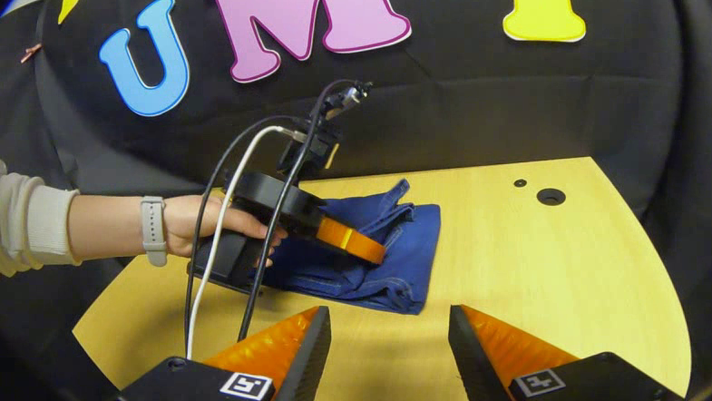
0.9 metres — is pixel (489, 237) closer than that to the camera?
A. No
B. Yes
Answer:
B.
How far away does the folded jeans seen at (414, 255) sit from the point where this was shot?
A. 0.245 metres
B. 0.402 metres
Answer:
B.
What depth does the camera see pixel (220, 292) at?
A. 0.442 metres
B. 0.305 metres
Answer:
A.
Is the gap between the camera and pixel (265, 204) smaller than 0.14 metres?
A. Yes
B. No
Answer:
B.
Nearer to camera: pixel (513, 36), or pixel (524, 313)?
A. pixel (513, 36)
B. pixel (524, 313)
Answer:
B.
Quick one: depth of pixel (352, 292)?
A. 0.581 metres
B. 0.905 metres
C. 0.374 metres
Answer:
C.
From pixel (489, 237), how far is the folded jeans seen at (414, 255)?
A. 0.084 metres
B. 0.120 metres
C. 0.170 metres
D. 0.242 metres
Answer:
B.
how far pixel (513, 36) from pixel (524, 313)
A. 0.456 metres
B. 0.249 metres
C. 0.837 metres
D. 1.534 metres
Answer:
A.
